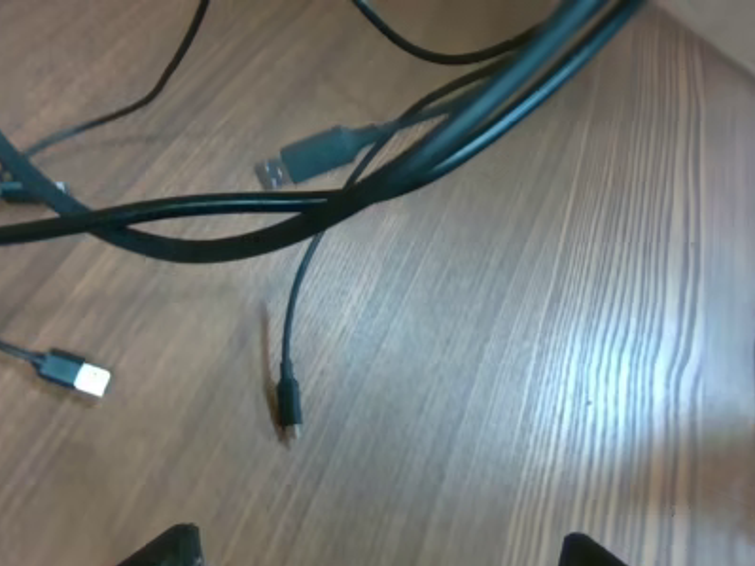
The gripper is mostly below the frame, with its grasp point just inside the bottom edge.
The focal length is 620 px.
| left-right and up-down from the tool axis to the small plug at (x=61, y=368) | Left 15 centimetres and down 6 centimetres |
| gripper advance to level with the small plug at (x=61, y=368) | 18 centimetres |
